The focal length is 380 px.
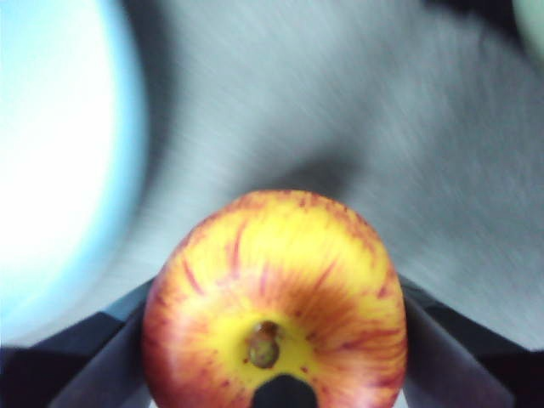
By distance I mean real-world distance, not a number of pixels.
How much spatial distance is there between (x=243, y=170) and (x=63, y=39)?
8.5 cm

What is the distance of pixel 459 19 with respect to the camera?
0.503ft

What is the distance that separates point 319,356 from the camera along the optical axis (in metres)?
0.085

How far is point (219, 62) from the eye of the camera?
0.157 m

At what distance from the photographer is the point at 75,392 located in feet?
0.238

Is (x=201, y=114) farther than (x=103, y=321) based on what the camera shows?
Yes

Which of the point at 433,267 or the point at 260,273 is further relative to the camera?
the point at 433,267

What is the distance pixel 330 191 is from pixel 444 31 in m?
0.078

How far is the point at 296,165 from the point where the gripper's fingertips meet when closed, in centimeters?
5.2

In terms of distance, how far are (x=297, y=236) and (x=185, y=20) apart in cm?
11.4

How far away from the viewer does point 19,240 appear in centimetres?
16.3

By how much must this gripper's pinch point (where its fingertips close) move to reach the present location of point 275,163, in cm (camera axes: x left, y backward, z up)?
(0.1, -2.9, 4.3)

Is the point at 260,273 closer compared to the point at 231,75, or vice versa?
the point at 260,273

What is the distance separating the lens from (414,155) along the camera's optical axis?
0.162 m

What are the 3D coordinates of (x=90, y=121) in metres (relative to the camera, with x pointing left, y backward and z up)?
(0.075, -0.153, 0.032)

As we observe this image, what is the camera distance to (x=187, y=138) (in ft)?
0.530

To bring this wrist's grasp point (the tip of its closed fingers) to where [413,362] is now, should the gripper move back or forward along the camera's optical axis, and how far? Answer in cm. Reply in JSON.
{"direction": "back", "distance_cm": 3.1}

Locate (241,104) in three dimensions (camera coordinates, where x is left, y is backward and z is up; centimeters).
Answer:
(1.5, -16.0, 4.1)

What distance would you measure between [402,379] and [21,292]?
0.495 feet

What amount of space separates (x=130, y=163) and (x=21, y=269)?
6.4cm

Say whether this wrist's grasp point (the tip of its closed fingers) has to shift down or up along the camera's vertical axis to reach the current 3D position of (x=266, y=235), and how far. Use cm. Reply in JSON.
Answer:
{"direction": "up", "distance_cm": 1.9}

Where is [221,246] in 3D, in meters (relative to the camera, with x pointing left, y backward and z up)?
(0.013, -0.086, -0.010)

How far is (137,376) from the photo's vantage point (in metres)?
0.097

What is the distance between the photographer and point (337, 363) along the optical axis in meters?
0.085

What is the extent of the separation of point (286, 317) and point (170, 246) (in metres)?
0.097
